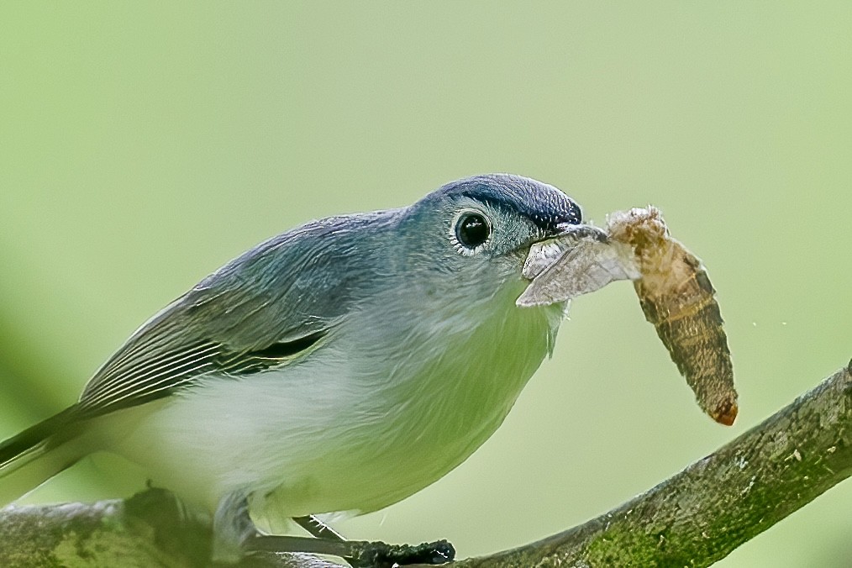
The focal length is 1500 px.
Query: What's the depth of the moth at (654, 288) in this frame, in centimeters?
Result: The camera is 18.1 centimeters from the moth at (654, 288).
